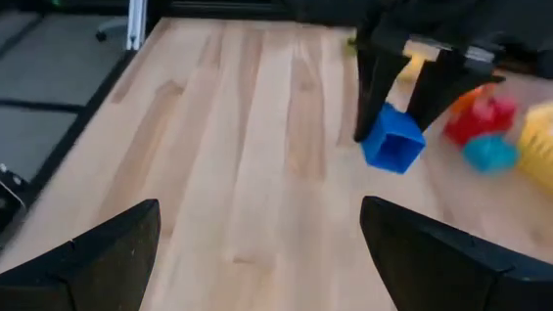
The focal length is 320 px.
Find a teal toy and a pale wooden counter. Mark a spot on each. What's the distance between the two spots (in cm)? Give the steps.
Teal toy: pixel (492, 155), depth ~ 29.6 cm
Pale wooden counter: pixel (250, 143), depth ~ 34.4 cm
Gap across the image ~ 22.6 cm
Depth gap = 34.4 - 29.6 = 4.8 cm
Distance = sqrt(gap across the image**2 + depth gap**2) = sqrt(22.6**2 + 4.8**2) = 23.1 cm
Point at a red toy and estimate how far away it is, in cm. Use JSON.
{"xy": [480, 119], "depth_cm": 30.9}
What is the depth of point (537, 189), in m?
0.293
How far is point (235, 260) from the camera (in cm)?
25.8
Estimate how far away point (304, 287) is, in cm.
24.2
